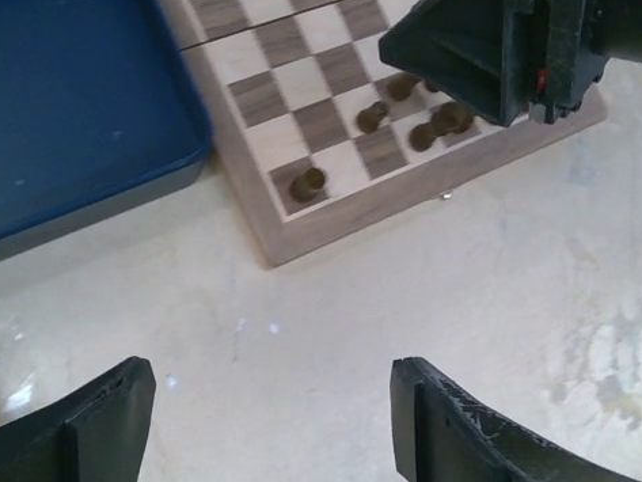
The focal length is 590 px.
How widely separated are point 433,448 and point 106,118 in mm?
315

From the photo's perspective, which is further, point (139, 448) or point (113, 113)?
point (113, 113)

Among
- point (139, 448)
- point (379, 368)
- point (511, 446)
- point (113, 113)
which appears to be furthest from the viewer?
point (379, 368)

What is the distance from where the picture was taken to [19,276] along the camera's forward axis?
334 millimetres

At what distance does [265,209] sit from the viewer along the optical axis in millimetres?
357

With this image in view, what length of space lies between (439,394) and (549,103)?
152 mm

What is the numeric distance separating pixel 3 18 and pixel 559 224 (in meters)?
0.405

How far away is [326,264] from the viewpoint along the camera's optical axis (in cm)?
38.9

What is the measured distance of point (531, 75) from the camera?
0.765 feet

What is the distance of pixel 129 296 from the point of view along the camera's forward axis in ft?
1.147

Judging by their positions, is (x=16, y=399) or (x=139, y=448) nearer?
(x=139, y=448)

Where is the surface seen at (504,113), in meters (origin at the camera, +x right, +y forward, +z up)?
(0.077, 0.249, 0.053)

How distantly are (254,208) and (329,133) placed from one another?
0.070m

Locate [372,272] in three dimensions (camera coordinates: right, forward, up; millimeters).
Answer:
(35, 397, -22)

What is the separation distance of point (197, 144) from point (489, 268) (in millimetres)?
222

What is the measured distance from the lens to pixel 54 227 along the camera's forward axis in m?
0.314

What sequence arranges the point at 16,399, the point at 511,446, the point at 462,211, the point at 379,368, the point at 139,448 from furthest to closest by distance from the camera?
the point at 462,211, the point at 379,368, the point at 16,399, the point at 139,448, the point at 511,446

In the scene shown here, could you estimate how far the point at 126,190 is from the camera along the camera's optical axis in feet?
1.016

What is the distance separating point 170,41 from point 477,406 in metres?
0.295

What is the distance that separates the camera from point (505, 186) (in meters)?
0.440

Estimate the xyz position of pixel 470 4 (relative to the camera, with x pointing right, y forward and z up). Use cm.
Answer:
(5.9, 23.8, 9.4)

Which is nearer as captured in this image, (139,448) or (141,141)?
(139,448)

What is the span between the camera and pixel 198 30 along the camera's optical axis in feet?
1.191
